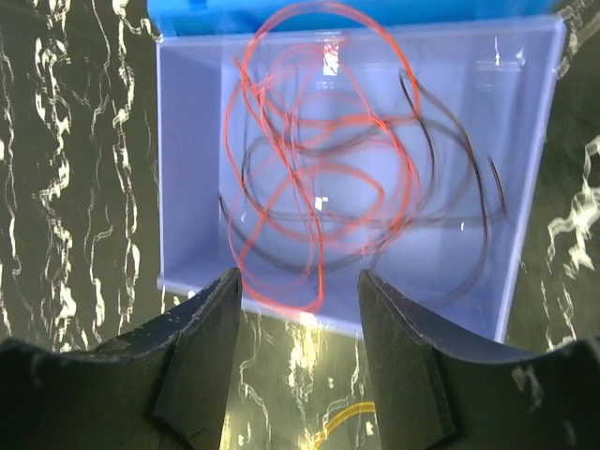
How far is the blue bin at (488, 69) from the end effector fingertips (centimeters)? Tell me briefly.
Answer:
Estimated at 18.4 cm.
